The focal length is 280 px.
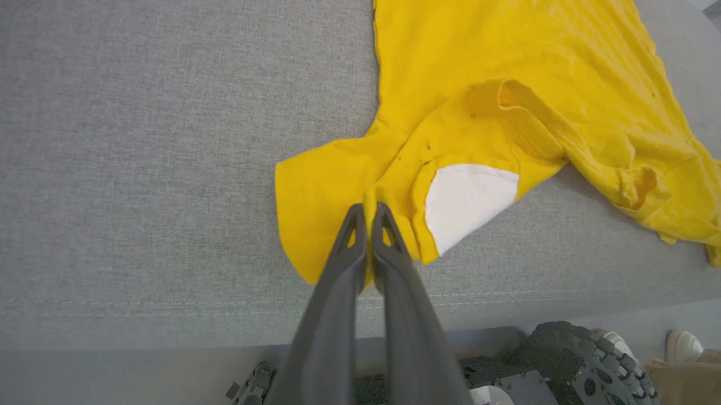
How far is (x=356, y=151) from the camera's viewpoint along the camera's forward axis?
15.7 cm

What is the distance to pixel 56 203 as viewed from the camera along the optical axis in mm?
123

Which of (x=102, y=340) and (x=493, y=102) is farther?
(x=493, y=102)

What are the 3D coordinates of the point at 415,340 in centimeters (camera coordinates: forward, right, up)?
(5.8, 1.2, -3.2)

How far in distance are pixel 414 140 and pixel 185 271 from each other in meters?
0.144

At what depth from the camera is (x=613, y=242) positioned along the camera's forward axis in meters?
0.218

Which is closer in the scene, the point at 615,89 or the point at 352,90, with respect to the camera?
the point at 352,90

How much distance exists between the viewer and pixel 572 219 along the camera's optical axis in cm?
20.6

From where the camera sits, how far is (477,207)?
0.166 metres

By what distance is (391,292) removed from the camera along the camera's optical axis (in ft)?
0.232

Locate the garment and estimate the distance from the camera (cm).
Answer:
(507, 68), 20.3 cm

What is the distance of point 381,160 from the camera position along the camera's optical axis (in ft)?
0.532

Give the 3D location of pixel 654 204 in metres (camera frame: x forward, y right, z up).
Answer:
(0.210, 0.238, -0.009)

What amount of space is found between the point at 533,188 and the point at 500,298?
0.083 m

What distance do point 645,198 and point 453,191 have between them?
17.7 cm

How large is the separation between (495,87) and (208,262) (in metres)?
0.193

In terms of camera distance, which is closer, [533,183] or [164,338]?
[164,338]

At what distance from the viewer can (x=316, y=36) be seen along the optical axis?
0.170 m
